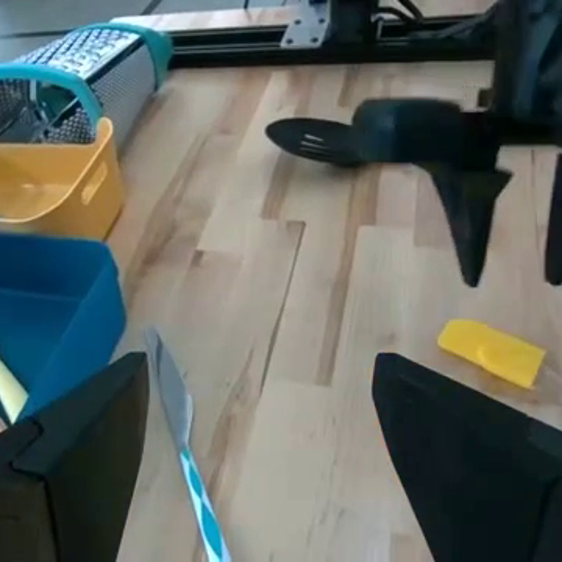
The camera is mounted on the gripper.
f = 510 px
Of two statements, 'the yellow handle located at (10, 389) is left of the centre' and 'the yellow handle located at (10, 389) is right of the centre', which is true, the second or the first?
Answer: The first.
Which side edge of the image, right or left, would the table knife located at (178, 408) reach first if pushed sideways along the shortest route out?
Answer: Left.
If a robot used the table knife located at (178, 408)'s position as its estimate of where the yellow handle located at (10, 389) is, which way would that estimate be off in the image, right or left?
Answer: Right.
